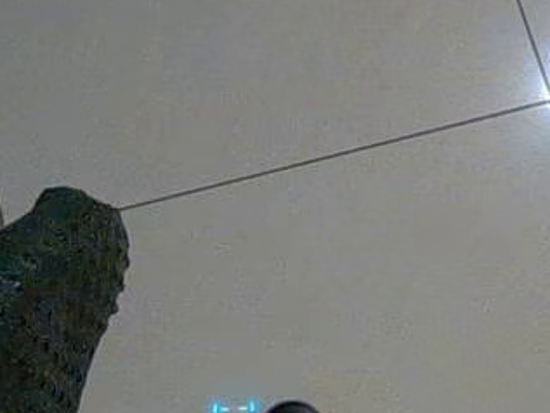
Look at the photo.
> From this vantage point, how far off is the surface at [254, 236] in mm?
684
> Estimate the distance from the camera to the surface at [4, 354]. Report lengths in mm.
69
> distance camera the surface at [257, 360]
Report lengths in mm.
663
> I want to know how far the surface at [346, 356] is from the camera. Report lengths in mm.
657
> Are the camera and the surface at [21, 184] less than 1000 millimetres apart?
Yep.
> The surface at [28, 222] is how far from the camera in mm?
87
> From this vantage point, how far off is the surface at [108, 292] in mm?
99
